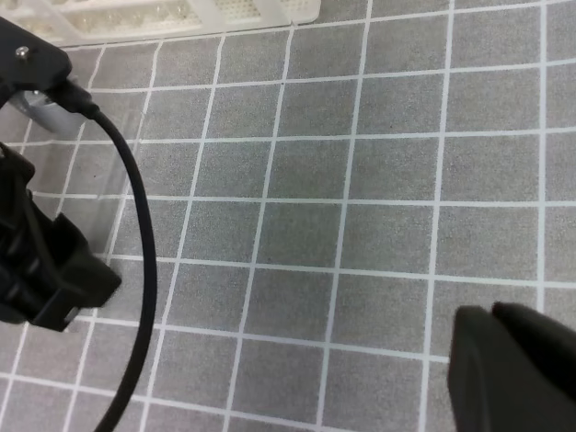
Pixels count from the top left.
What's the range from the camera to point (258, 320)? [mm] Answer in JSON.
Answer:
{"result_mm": 293}
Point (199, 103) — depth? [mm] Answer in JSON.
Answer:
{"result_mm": 354}
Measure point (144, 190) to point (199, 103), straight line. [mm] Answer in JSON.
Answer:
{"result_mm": 65}
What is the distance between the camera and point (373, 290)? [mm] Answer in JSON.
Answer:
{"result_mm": 280}
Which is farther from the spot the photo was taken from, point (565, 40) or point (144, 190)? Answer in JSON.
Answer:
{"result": "point (144, 190)"}
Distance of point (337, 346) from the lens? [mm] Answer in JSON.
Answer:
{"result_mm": 275}
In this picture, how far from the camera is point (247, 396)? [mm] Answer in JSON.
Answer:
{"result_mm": 280}
